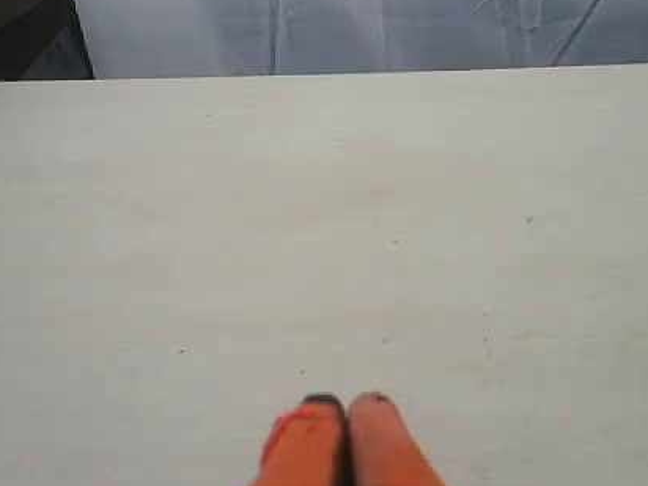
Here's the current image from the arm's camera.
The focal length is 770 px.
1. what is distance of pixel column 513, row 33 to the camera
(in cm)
78.6cm
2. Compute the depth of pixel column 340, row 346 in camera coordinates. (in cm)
39.4cm
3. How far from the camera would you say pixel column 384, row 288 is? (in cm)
43.0cm
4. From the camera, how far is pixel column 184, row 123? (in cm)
62.4cm
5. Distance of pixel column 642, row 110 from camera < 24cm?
no
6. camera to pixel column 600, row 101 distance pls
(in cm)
60.4cm
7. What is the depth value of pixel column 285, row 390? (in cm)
37.2cm
